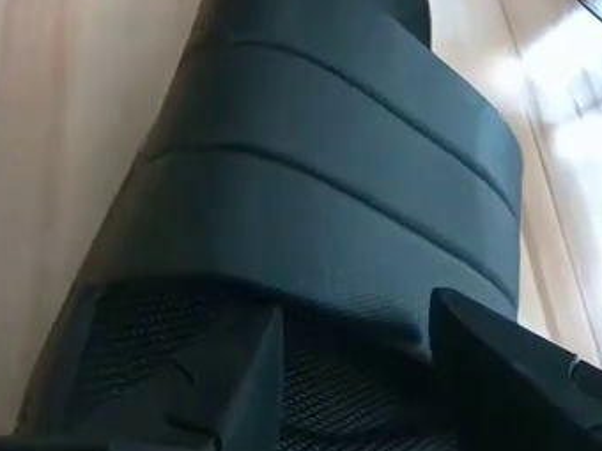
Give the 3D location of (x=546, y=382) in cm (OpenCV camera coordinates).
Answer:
(2.9, 1.9, 6.8)

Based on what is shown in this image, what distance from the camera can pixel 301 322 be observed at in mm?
103

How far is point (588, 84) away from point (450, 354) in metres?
0.43

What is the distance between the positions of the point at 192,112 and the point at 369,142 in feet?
0.13

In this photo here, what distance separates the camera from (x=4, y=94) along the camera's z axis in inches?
5.62

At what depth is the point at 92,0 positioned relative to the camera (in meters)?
0.17

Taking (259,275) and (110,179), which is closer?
(259,275)

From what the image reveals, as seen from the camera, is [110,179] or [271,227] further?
[110,179]

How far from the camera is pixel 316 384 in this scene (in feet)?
0.34

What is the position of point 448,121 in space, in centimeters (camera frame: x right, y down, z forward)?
(3.8, -2.7, 14.5)

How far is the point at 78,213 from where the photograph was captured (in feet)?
0.47

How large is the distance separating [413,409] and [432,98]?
0.254ft

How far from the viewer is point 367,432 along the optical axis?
0.339 ft

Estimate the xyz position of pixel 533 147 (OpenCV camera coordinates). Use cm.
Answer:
(13.7, -4.6, 33.5)

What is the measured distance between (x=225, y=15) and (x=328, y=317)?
78 millimetres

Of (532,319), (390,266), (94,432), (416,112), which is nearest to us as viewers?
(94,432)

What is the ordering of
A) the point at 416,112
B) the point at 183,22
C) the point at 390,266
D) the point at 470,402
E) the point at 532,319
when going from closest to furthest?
the point at 470,402, the point at 390,266, the point at 416,112, the point at 183,22, the point at 532,319

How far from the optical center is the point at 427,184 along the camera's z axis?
13.2cm

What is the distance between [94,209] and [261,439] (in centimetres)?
8.6

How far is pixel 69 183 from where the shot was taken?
0.475ft

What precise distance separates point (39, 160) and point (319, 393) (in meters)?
0.09

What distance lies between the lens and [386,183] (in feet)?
0.41

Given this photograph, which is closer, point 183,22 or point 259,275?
point 259,275
